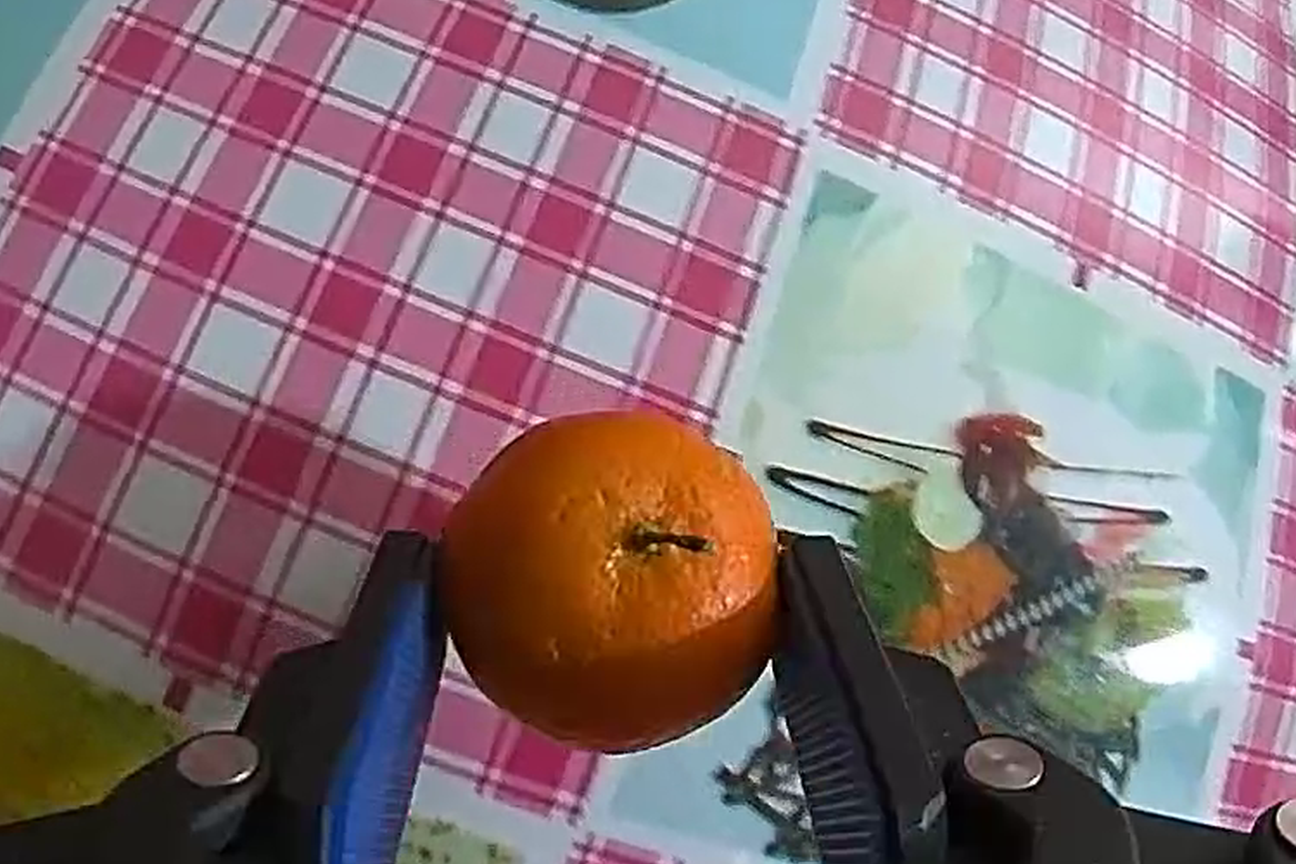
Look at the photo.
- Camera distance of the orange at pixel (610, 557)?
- The depth is 10.4 cm.
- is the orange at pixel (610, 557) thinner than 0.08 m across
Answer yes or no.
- Yes
